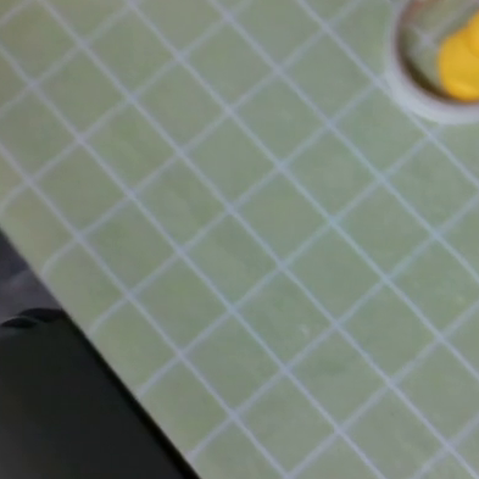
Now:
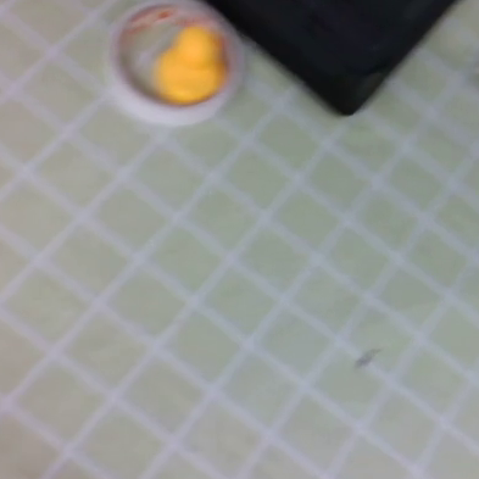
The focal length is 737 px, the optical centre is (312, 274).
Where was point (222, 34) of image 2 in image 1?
out of view
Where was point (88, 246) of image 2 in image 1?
[334, 259]
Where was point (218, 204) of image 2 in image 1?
out of view
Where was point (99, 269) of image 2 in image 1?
[342, 287]
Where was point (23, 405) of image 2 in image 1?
[248, 424]
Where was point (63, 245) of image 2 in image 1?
[309, 255]
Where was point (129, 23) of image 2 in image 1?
out of view
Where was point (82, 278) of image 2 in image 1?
[323, 294]
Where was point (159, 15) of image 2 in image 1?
out of view
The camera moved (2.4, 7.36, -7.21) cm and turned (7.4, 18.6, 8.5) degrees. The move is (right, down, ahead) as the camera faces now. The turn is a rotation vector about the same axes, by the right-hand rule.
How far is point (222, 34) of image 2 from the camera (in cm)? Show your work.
Match in image 1: out of view, so can't triangulate
Depth by eye ≈ 54.0 cm
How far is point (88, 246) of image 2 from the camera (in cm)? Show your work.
Match in image 1: (334, 259)
Lens distortion: small
With the camera's turn undone = (334, 259) rotated by (-7.4, -18.6, -8.5) degrees = (93, 372)
Shift in y = 372 - 246 = 126 px
Pixels from centre = 372 - 274 = 98 px
Depth = (focal length · move down - pixels from centre · move ahead) / shift = (737 · 7.36 - 98 · (-7.21)) / 126 = (5424.32 - (-706.58)) / 126 = 6130.9 / 126 = 48.7 cm
